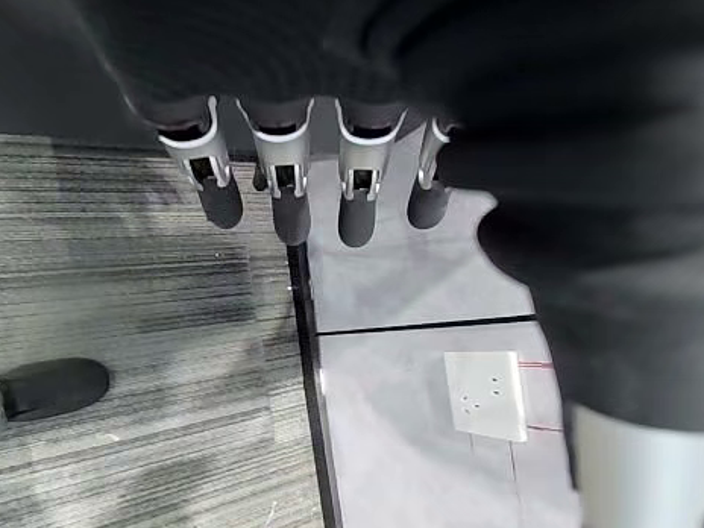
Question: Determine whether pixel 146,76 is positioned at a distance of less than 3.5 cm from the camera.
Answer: No.

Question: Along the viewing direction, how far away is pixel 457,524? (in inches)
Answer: About 19 in.

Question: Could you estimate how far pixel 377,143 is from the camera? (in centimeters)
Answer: About 15 cm.

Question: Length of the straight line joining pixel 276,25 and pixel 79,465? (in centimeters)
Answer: About 65 cm.

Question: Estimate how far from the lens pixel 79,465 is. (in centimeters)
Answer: About 56 cm.

